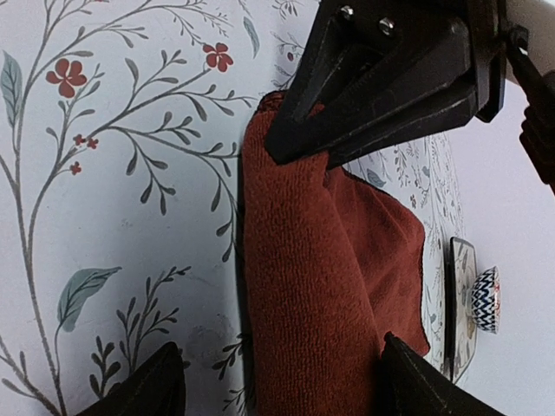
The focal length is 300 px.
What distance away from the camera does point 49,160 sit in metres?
0.076

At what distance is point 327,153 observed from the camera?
10.6cm

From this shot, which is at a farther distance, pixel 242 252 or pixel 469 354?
pixel 469 354

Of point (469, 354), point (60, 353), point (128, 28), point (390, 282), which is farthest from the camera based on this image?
point (469, 354)

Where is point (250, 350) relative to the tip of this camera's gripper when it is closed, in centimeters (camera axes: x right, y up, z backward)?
(-1.4, -1.1, -2.6)

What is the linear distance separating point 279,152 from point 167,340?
0.080 metres

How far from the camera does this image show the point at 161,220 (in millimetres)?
103

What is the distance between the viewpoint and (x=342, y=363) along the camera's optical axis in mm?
85

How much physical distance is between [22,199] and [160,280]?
0.056 metres

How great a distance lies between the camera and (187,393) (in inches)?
3.71

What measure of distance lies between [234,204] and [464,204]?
564mm

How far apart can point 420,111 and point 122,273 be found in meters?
0.117

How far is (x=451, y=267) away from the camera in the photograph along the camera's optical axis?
0.371m

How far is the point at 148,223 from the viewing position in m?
0.099

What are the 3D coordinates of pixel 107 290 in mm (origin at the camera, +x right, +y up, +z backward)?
(-57, -28, -83)

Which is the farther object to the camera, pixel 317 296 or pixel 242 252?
pixel 242 252

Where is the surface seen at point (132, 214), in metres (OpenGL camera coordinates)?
(-0.051, -0.003, -0.095)

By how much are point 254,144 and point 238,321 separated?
2.97 inches

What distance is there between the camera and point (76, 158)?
0.272ft

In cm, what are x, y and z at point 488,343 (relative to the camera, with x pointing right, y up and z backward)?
(41.6, -27.3, -44.0)

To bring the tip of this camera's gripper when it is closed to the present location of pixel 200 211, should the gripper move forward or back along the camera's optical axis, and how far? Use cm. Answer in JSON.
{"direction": "forward", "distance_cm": 2.2}

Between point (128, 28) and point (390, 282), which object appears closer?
point (128, 28)

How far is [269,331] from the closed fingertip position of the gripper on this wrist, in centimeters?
1.0

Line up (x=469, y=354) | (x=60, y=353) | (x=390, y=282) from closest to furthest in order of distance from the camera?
(x=60, y=353) → (x=390, y=282) → (x=469, y=354)

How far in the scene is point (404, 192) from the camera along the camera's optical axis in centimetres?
28.1

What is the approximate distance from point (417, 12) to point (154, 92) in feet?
0.334

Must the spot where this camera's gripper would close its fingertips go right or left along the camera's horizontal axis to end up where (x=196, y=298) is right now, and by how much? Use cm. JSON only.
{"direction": "left", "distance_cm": 3.3}
